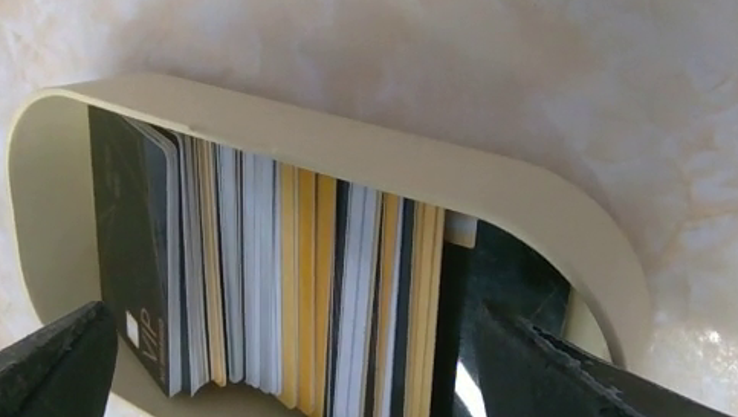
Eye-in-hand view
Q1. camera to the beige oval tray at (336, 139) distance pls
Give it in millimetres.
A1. Around 161 mm.

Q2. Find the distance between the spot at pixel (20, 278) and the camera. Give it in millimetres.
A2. Around 300 mm.

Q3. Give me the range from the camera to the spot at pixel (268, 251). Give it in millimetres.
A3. Around 180 mm.

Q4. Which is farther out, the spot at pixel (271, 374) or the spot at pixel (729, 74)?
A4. The spot at pixel (271, 374).

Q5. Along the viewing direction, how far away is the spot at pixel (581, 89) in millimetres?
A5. Around 154 mm.

